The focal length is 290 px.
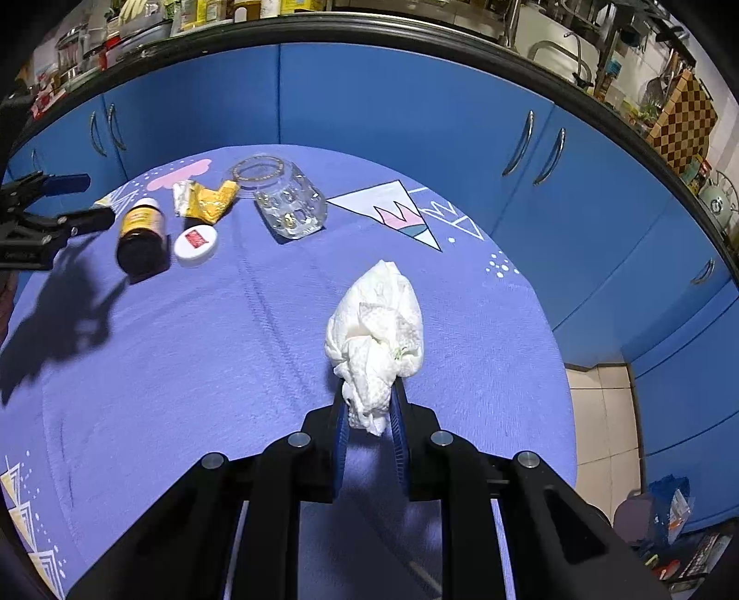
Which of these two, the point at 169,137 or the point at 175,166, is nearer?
the point at 175,166

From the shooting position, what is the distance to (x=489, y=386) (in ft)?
0.57

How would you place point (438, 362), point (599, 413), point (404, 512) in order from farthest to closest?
point (599, 413) → point (438, 362) → point (404, 512)

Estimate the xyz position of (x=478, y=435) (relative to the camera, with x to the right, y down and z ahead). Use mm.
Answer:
(67, 75, 155)

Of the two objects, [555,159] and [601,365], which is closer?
[555,159]

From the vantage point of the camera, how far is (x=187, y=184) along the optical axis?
18.2cm

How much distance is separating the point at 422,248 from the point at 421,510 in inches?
7.75

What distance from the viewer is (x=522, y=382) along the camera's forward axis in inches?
7.04

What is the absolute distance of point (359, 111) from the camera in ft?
1.02

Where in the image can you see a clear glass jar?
(287,199)

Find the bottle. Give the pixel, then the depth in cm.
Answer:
[140, 236], 15.2 cm

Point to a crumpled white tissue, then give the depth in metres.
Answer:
(376, 333), 0.115 metres

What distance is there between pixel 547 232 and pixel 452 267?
0.36 meters

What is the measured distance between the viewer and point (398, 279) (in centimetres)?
13.9

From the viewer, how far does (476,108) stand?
282 millimetres

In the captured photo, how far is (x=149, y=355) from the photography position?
14.8 centimetres

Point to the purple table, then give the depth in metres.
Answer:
(185, 369), 0.149 metres

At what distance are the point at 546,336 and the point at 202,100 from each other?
0.53 meters

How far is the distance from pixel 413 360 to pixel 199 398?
126 millimetres

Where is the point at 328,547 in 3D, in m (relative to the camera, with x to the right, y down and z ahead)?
(-0.021, 0.123, 0.110)

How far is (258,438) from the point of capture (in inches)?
5.41
